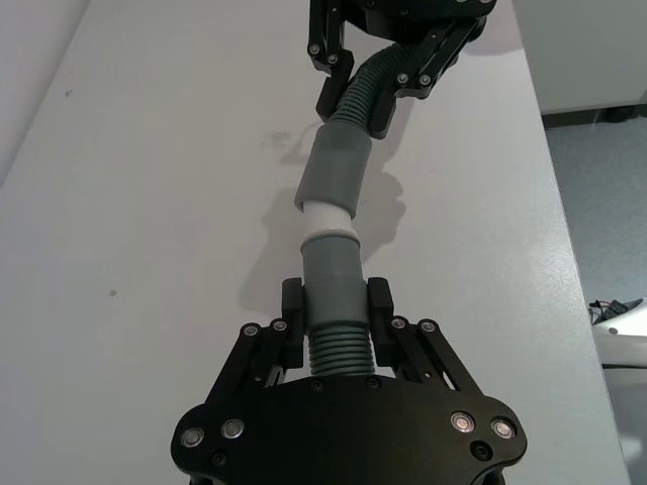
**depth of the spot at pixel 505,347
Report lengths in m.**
Approx. 0.237 m.

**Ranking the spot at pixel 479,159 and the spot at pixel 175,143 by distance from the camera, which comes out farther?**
The spot at pixel 175,143.

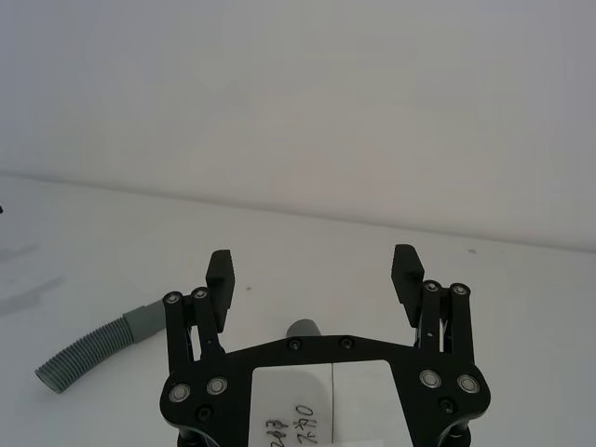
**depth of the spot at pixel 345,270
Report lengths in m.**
Approx. 0.382 m.

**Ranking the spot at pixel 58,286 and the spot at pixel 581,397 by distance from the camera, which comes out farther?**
The spot at pixel 58,286.

